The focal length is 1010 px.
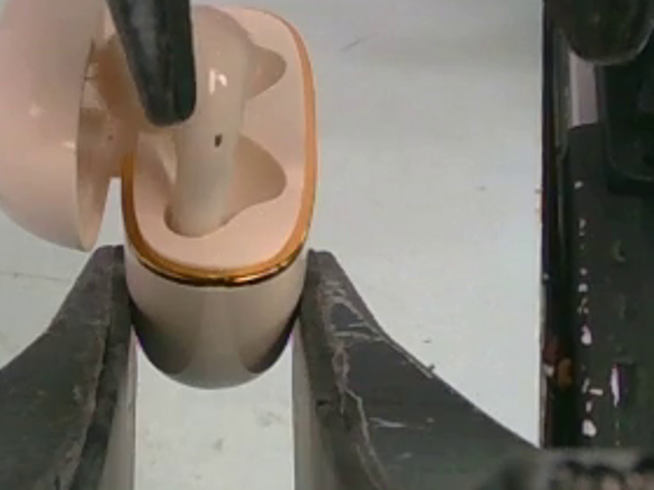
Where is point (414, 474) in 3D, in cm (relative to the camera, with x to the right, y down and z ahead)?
(0.6, 1.6, 7.3)

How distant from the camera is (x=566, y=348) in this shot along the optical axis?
33.7cm

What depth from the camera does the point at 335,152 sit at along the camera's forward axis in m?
0.39

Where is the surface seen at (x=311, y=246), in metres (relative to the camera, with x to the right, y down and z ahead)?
(-0.006, 0.000, 0.359)

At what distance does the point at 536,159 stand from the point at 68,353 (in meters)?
0.31

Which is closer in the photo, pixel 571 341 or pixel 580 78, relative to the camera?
pixel 571 341

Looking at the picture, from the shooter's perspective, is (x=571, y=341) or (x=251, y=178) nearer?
(x=251, y=178)

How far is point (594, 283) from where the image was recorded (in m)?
0.35

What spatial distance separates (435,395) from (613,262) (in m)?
0.27

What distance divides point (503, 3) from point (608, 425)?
21.3 cm

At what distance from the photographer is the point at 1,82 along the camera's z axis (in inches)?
4.11

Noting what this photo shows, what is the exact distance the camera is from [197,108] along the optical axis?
0.11 meters

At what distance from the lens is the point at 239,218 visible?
0.11 meters

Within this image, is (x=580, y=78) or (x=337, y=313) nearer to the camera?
(x=337, y=313)

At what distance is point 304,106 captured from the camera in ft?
0.42

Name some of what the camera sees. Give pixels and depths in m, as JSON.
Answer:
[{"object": "whitish stemmed earbud", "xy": [206, 185], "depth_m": 0.112}]

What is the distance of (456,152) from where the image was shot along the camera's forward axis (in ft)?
1.28

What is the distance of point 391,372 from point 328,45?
1.134 feet
